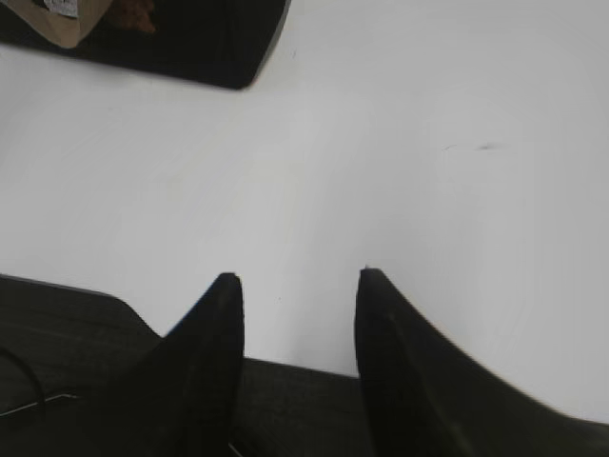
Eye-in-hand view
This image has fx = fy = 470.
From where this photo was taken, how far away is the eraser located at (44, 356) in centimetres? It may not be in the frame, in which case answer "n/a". n/a
